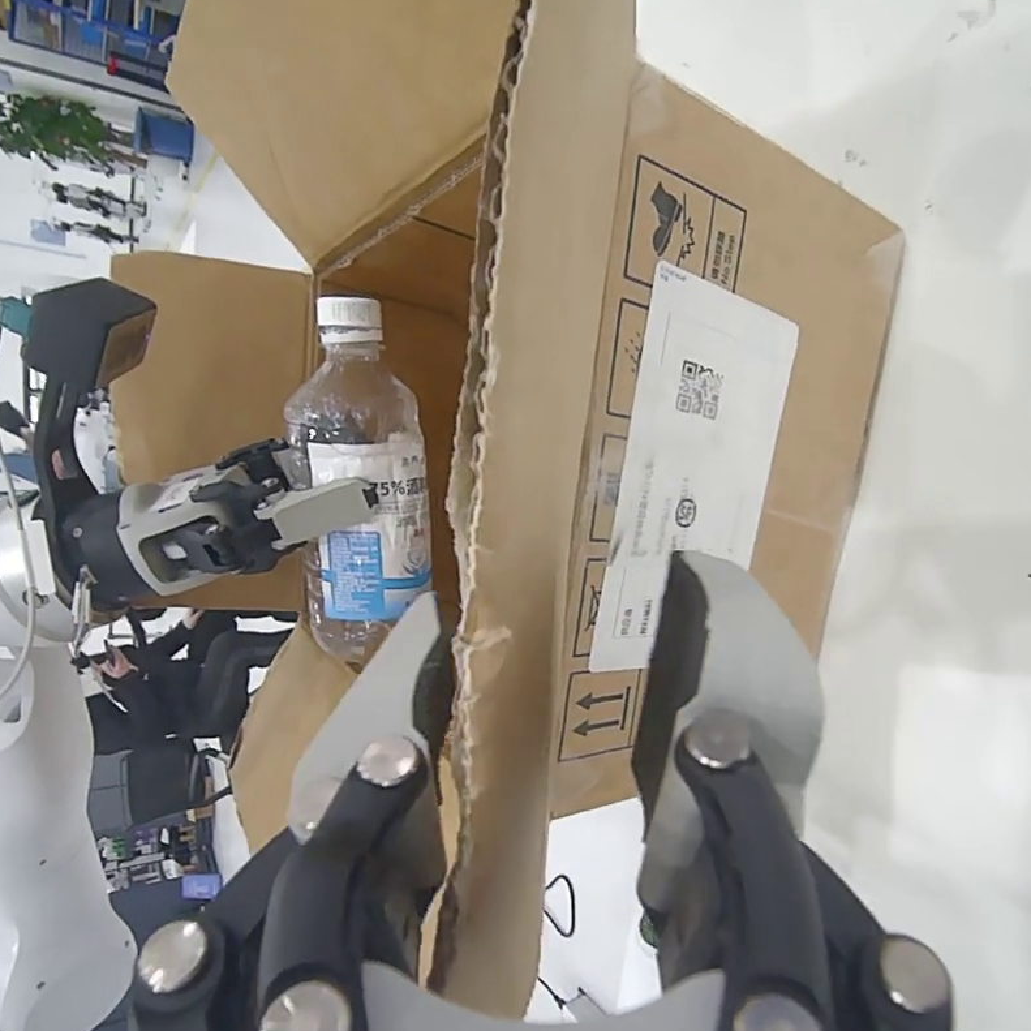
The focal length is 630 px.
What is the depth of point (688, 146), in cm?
16.9
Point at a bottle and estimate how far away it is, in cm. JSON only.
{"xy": [351, 424], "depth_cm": 30.2}
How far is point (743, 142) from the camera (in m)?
0.180
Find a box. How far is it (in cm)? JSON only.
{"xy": [548, 175], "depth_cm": 10.3}
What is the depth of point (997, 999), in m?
0.231
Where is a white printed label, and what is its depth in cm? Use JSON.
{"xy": [374, 567], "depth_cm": 31.8}
